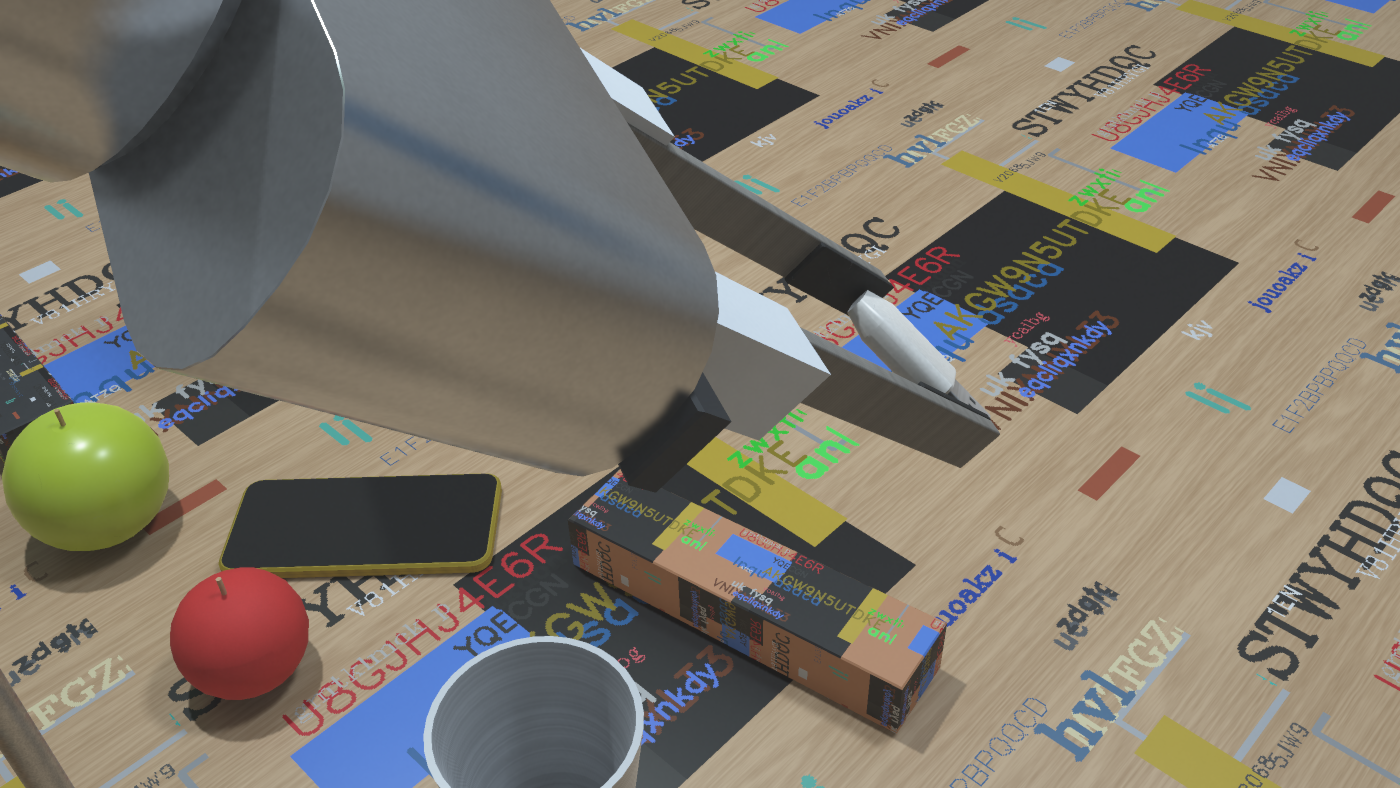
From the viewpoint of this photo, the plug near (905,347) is 257mm away.
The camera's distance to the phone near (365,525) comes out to 693mm.
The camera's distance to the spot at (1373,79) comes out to 1066mm.
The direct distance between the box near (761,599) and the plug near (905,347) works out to 371mm.
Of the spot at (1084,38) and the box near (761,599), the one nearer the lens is the box near (761,599).
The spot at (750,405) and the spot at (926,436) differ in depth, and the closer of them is the spot at (750,405).
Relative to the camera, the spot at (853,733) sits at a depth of 594mm.
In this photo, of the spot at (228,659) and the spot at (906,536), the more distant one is the spot at (906,536).
